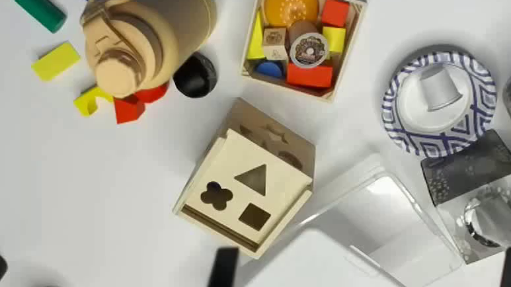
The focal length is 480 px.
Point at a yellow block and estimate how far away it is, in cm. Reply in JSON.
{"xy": [64, 57], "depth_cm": 70.2}
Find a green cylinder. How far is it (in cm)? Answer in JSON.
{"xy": [32, 0], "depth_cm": 64.9}
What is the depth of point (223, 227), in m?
0.692
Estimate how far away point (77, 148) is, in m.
0.796
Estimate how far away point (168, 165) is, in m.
0.798
